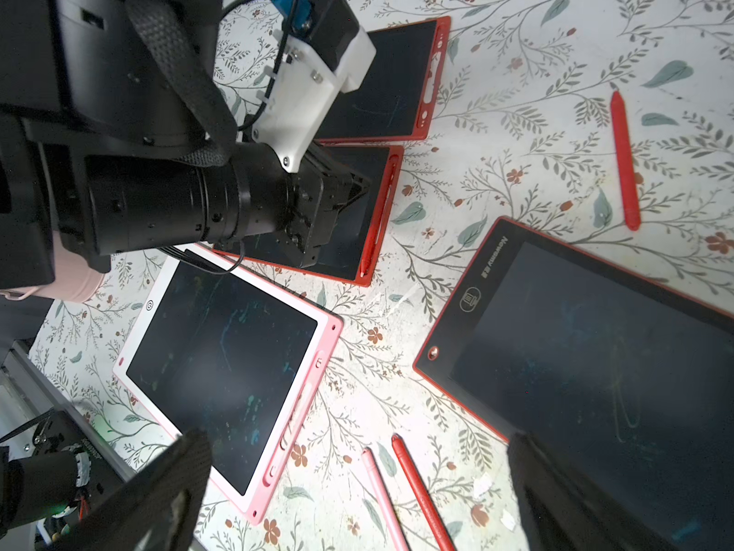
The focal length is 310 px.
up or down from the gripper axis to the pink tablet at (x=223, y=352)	down
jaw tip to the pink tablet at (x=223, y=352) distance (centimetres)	28.9
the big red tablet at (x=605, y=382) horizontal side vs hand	right
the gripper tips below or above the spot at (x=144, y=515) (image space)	above
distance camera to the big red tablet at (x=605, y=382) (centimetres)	20.8
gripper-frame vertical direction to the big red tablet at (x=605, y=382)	down
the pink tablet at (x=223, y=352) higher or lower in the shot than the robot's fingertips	higher
